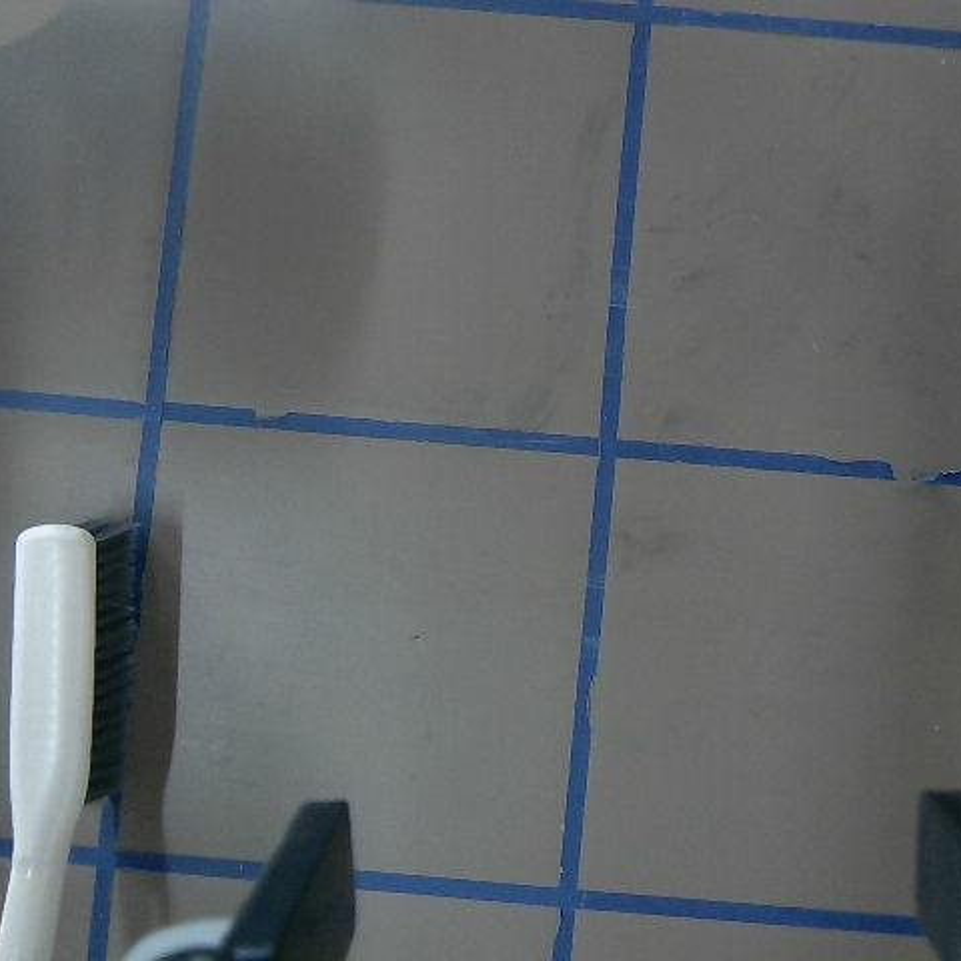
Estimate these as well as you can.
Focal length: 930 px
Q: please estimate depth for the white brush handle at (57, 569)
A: 441 millimetres.
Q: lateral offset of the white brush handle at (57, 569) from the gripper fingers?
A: Left by 254 millimetres.
